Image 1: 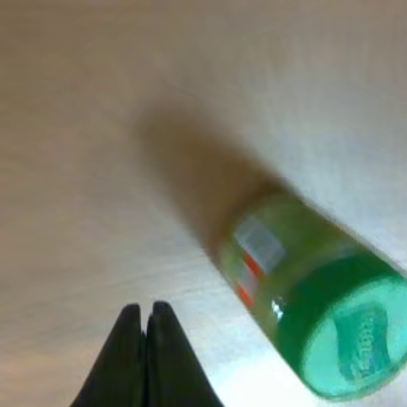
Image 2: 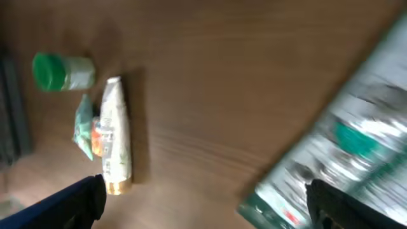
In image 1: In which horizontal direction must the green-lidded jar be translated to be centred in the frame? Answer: Left.
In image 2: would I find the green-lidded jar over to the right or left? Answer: Left.
